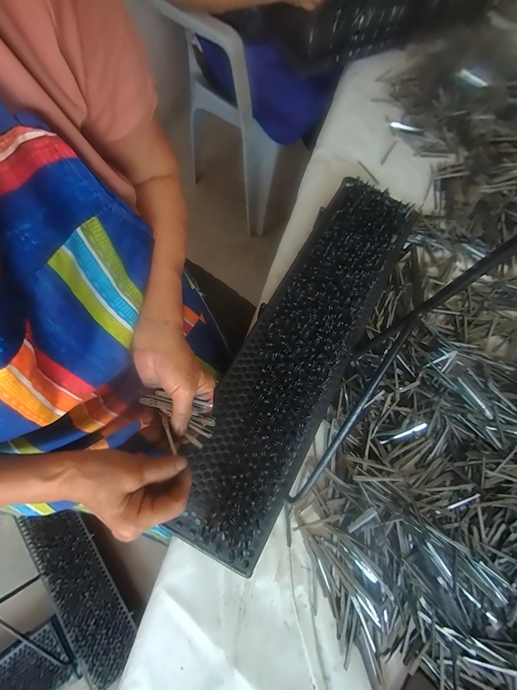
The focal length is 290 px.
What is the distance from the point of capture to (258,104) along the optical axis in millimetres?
852

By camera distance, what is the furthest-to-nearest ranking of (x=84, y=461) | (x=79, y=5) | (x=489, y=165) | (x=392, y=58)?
(x=392, y=58), (x=489, y=165), (x=84, y=461), (x=79, y=5)

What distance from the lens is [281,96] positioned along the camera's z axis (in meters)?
0.813

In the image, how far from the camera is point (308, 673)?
0.359 m

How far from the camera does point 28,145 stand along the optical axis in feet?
0.545

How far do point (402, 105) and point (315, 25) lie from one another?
268mm

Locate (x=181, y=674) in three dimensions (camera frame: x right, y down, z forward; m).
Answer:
(-0.091, 0.390, 0.348)

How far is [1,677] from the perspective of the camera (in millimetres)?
691

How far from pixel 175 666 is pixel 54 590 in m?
0.609

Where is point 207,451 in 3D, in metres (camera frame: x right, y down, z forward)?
(-0.063, 0.132, 0.364)

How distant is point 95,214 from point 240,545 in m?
0.361

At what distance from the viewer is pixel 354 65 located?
723 mm

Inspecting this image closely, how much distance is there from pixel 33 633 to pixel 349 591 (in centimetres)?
82.8

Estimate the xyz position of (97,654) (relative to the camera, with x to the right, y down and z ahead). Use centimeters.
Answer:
(-38.6, 74.0, 70.2)

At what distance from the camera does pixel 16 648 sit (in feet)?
2.350

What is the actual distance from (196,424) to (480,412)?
414 millimetres

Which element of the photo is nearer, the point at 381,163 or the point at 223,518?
the point at 223,518

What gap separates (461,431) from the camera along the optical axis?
0.442m

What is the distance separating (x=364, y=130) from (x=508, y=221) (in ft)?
1.181

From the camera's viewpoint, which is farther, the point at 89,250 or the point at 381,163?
the point at 381,163

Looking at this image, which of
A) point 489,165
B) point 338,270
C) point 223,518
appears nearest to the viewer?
point 223,518

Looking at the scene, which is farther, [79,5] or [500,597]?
[500,597]

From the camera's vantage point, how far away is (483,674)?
14.18 inches
